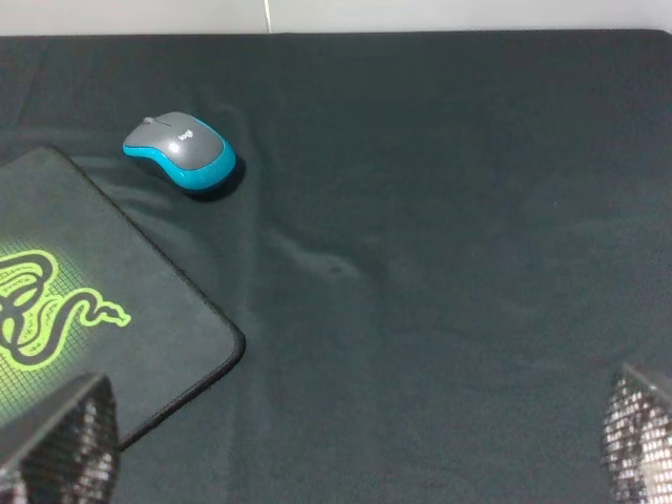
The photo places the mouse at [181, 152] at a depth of 46.3 cm.
